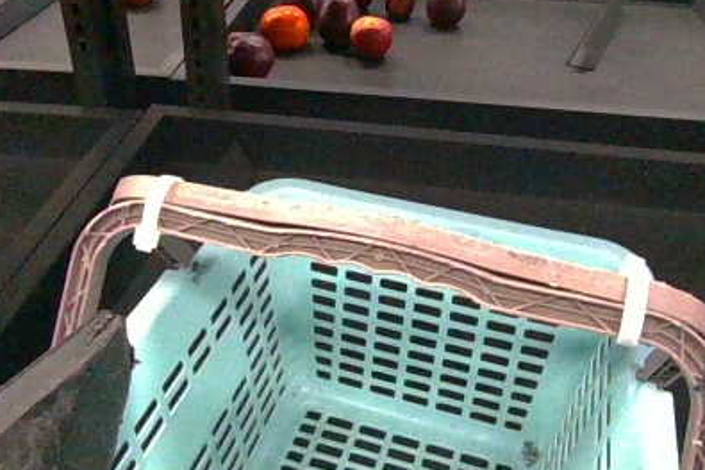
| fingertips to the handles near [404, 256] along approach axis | 161 millimetres |
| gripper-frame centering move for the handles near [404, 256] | right by 14 millimetres; down by 103 millimetres |
